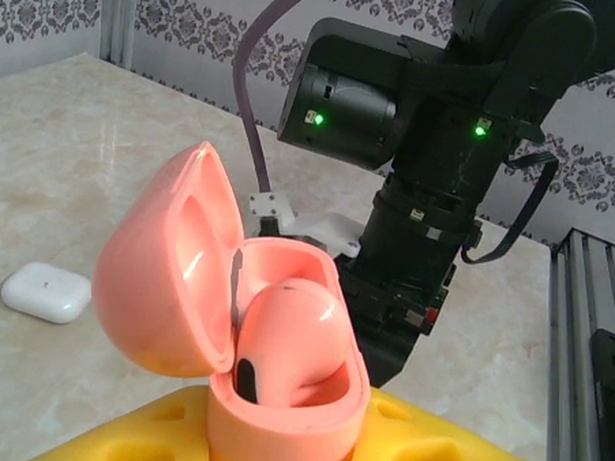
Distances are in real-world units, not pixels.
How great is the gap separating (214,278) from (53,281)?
0.352 m

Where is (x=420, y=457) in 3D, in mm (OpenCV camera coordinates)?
(15, 30, 71)

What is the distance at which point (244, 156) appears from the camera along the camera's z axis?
0.654 m

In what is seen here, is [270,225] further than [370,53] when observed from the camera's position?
Yes

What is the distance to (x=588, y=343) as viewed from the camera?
0.528 meters

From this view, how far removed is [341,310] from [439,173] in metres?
0.234

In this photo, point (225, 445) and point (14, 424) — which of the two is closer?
point (225, 445)

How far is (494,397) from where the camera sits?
43.5 centimetres

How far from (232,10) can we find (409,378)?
573 millimetres

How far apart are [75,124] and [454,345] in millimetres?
476

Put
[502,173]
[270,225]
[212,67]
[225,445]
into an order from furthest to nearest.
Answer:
[212,67] → [502,173] → [270,225] → [225,445]

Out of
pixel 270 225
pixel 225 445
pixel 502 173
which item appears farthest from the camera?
pixel 502 173

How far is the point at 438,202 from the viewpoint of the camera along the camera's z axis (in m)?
0.302

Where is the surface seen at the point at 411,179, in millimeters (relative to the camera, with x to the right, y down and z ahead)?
(57, -29, 303)

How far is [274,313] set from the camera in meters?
0.071

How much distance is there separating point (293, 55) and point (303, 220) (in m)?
0.469

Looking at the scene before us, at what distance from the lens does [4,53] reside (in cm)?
66.6

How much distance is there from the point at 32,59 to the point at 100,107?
15.0cm

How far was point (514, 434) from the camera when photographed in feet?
1.344

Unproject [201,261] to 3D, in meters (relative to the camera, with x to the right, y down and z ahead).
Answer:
(-0.014, 0.004, 0.072)

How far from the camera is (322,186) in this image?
2.108ft

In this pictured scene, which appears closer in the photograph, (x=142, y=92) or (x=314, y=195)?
(x=314, y=195)

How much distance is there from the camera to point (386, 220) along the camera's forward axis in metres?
0.315
